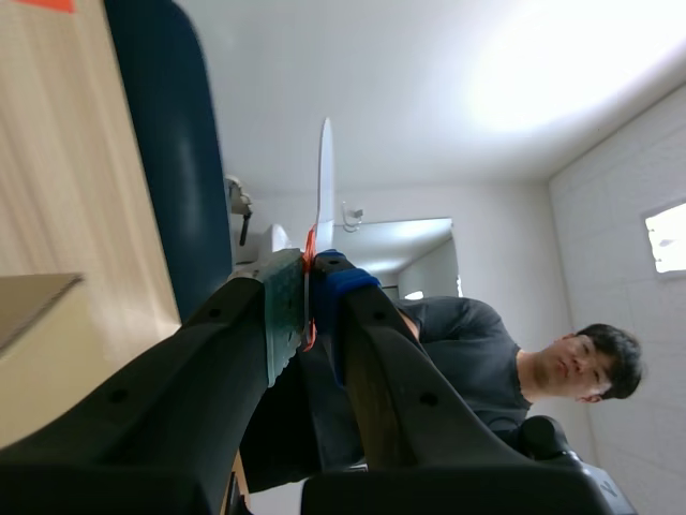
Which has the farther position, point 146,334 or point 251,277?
point 146,334

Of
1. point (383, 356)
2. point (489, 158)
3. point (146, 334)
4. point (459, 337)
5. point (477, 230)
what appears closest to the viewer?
point (383, 356)

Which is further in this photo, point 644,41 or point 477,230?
point 477,230

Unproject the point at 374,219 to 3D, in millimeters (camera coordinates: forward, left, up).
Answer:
(2729, -164, 232)

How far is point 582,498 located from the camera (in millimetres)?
41

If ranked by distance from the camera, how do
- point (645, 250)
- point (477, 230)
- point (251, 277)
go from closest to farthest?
point (251, 277) → point (645, 250) → point (477, 230)

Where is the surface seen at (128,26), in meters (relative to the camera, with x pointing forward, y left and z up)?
(0.464, 0.248, 0.257)

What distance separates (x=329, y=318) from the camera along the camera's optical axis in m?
0.107

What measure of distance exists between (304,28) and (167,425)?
1.413 m

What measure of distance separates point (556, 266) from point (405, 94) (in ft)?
5.510

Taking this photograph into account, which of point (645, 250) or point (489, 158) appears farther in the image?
point (489, 158)

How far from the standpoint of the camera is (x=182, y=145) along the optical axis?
0.549m

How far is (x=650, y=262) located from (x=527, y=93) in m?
1.031

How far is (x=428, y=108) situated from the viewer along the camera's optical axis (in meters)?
1.818

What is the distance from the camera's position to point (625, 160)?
2.102 metres

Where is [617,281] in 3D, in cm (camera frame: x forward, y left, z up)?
(221.7, -143.5, -14.1)

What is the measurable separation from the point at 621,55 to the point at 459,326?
1.211 meters

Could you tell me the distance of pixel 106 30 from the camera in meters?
0.429

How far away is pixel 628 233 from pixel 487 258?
0.814 m

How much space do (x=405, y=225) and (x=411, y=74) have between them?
4.233ft

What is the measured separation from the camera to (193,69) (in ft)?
1.738

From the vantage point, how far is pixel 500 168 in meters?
2.550

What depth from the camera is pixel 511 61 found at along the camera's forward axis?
1.526 m
